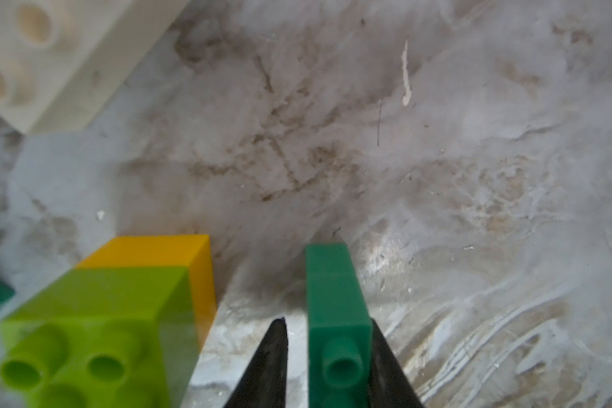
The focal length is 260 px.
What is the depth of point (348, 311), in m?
0.067
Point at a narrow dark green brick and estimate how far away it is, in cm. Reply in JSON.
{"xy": [338, 313], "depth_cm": 6.6}
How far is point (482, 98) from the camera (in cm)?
9.0
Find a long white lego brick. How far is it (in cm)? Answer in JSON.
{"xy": [64, 6], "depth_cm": 5.7}
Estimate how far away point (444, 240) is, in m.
0.103
